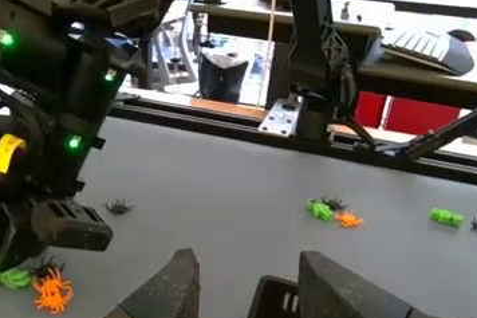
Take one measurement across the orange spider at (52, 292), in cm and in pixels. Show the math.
Actual size ~ 3.2 cm
Edge pixels: (36, 303), (69, 281)
Size in the image = sqrt((69 - 36)**2 + (303 - 281)**2) = 40 px
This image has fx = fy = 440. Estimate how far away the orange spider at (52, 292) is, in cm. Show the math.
Depth = focal length * actual size / size in the image = 440 * 3.2 / 40 = 35.2 cm
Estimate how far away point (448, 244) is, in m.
0.48
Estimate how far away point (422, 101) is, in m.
0.96
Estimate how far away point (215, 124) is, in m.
0.72
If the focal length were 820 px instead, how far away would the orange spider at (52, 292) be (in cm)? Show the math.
Depth = focal length * actual size / size in the image = 820 * 3.2 / 40 = 65.6 cm
